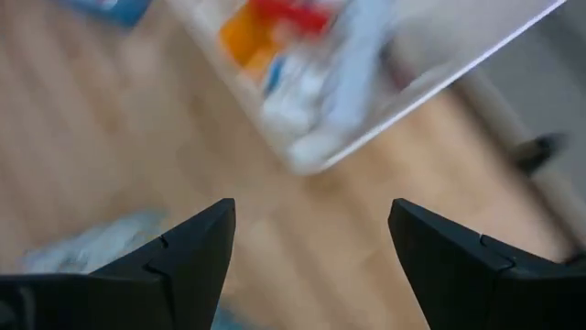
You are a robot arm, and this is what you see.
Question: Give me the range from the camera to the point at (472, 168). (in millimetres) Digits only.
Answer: 450

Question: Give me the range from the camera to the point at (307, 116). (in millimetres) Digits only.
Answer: 453

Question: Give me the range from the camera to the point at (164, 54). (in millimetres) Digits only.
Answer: 478

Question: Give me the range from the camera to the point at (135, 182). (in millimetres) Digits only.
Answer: 442

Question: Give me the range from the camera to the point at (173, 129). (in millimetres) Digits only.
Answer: 456

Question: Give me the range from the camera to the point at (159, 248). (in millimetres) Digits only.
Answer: 68

